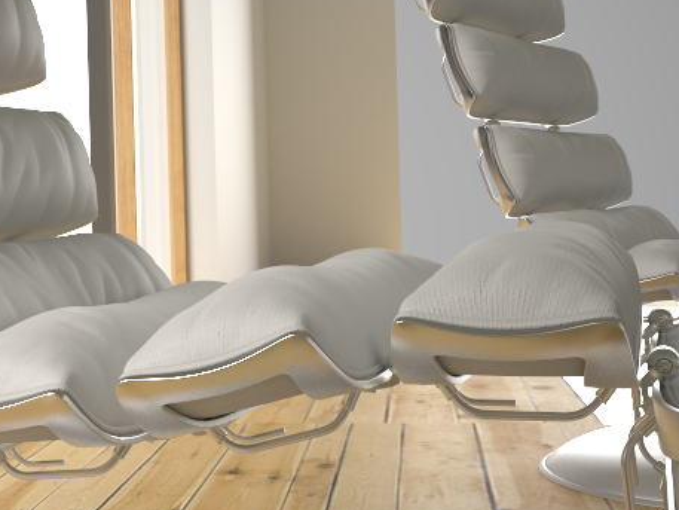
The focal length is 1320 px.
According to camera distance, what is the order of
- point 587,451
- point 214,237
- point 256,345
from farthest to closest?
point 214,237 > point 587,451 > point 256,345

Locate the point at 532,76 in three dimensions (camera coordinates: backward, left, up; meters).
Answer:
(-2.04, -0.29, 0.27)

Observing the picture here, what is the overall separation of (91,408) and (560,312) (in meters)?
0.29

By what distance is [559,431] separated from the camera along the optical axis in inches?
93.7

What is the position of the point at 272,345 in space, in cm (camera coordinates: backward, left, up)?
(-74, 4, -5)

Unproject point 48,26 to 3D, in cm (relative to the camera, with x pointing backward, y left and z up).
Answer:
(-341, 77, 60)

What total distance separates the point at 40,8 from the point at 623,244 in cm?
191

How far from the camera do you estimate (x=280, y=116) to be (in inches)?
295

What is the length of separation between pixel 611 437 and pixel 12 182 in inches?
46.8

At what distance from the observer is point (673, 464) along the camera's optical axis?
0.79m

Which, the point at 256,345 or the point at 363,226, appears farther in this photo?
the point at 363,226

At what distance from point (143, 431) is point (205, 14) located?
15.3ft

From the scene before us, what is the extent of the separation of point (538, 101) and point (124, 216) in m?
2.43

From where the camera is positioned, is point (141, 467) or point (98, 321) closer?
point (98, 321)

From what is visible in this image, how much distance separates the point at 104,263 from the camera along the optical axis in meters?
1.17

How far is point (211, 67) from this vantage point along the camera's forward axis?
212 inches

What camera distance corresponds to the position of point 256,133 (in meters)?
6.93

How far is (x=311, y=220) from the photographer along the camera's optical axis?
7500 mm

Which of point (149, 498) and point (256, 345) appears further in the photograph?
point (149, 498)

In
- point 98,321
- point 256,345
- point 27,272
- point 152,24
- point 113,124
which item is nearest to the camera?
point 256,345

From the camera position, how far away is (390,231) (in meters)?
7.48

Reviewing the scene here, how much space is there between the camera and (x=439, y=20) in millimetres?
2016

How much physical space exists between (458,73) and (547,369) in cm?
120
